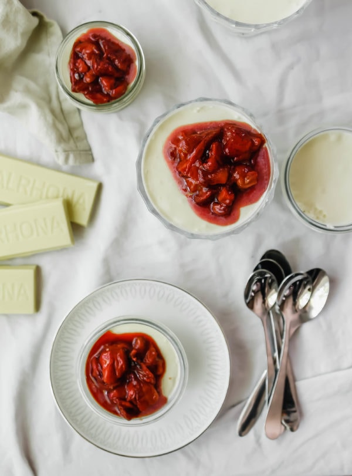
Verify: width of the small glass dish at (168,186) > 25 centimeters? True or false?
false
Does the white ceramic plate at (194,346) measure less than 10 centimeters from side to side? True or false?
false
Give your best guess for how wide the glass dessert bowl at (206,168) is. Report lengths in centimetres. Tell me briefly.
My estimate is 10.3 centimeters.
